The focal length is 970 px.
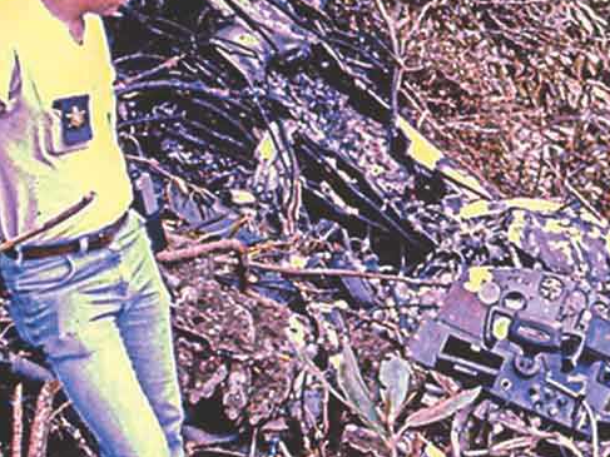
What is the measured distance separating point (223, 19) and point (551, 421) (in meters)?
2.03

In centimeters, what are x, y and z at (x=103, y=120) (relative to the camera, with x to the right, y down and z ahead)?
(-45, -24, 216)

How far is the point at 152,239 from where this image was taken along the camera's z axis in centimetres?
287

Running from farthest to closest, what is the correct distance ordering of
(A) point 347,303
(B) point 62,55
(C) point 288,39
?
(C) point 288,39 → (A) point 347,303 → (B) point 62,55

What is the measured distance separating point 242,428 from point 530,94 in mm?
3207

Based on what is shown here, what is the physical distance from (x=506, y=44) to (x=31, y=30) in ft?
13.2

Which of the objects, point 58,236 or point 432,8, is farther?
point 432,8

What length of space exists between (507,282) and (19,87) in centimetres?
186

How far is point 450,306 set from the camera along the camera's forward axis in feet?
10.7

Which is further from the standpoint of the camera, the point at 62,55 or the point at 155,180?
the point at 155,180

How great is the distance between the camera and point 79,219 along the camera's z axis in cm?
209

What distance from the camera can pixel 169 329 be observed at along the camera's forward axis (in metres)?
2.35

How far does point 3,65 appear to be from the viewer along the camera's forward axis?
195 centimetres

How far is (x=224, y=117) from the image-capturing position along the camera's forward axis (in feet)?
12.6

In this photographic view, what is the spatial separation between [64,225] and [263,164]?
169 cm

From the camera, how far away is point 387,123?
407 centimetres

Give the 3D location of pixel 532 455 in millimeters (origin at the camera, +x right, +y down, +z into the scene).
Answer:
(717, 706, 3106)

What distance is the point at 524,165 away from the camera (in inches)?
188

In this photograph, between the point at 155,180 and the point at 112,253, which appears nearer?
the point at 112,253

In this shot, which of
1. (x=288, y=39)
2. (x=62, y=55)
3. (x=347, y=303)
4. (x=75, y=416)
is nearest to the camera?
(x=62, y=55)

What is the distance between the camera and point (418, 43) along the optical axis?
4735 mm

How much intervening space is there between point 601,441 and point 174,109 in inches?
77.8

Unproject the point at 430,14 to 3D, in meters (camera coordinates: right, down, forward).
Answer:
(0.67, -1.14, 5.06)
